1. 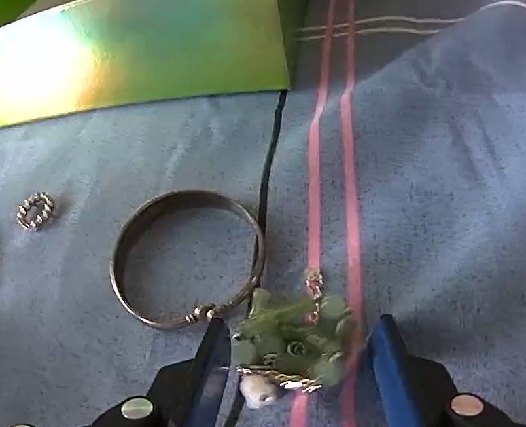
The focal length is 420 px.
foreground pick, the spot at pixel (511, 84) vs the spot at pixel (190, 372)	spot at pixel (190, 372)
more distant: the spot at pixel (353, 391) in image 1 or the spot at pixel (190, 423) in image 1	spot at pixel (353, 391) in image 1
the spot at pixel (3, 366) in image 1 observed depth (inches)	6
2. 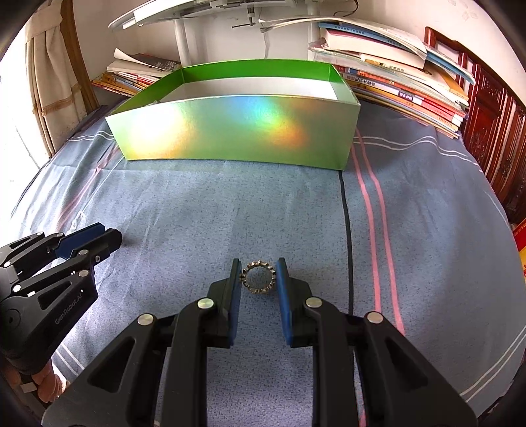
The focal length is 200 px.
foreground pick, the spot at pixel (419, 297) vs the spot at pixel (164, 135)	spot at pixel (419, 297)
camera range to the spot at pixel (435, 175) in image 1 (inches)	6
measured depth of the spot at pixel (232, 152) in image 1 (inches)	8
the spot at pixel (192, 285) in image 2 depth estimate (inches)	5
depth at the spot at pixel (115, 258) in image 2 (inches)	6
